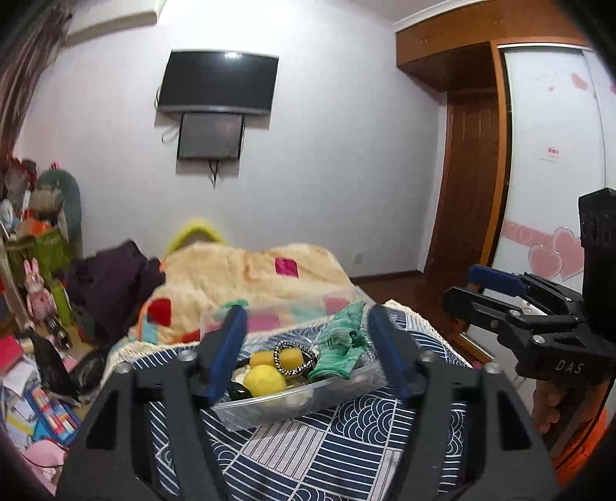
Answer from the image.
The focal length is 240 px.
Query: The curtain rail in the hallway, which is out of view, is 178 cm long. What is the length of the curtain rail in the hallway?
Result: The curtain rail in the hallway is 178 cm long.
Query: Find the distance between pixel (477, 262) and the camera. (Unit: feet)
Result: About 5.6 ft.
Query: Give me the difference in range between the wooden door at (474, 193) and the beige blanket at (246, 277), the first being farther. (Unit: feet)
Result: About 3.2 ft.
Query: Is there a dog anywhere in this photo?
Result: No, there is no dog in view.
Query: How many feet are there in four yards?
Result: There are 12 feet in four yards.
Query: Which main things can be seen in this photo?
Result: In view are a bed with a blue and white patterned sheet, a beige blanket, a clear plastic box holding a green cloth and a yellow ball, a screen on the wall, a wooden door, a wardrobe and black gripper parts.
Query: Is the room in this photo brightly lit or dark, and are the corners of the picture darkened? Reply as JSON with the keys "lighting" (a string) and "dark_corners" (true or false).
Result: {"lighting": "bright", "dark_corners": true}
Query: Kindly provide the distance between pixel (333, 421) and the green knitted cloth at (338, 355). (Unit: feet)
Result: About 0.3 ft.
